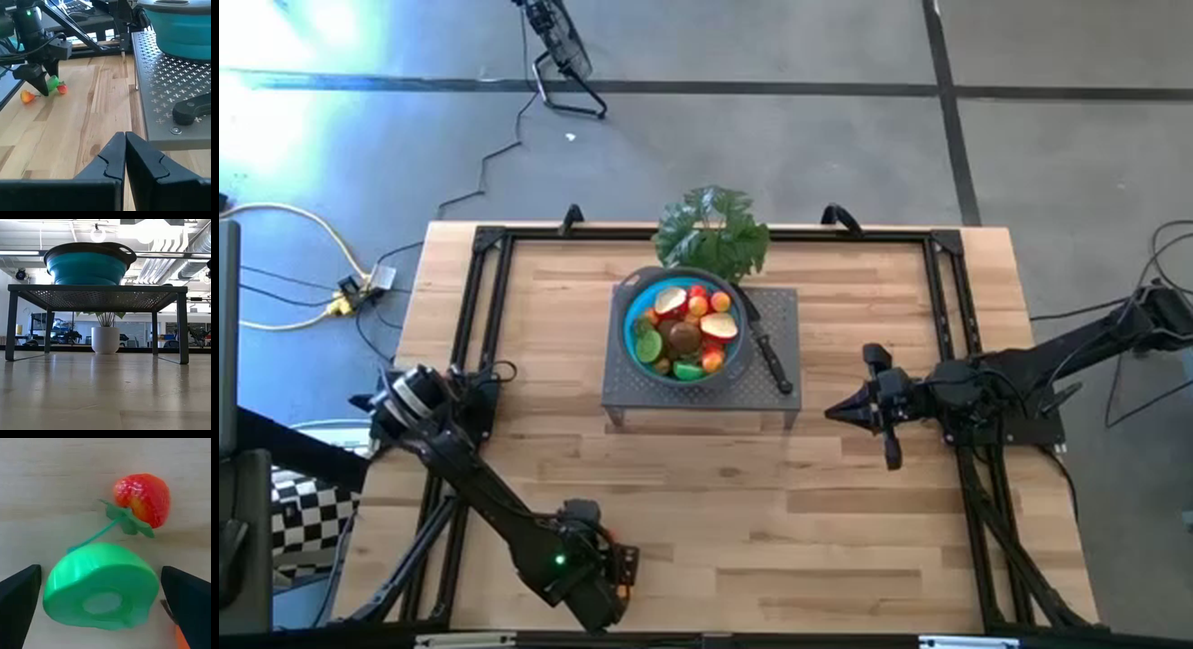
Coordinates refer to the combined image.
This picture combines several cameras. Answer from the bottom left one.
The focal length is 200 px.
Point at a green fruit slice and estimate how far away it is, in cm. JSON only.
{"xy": [100, 585], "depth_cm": 8.7}
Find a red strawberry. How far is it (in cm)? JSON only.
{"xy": [143, 497], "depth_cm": 8.9}
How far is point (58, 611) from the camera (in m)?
0.09
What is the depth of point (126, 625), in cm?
10.8
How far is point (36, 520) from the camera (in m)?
0.11
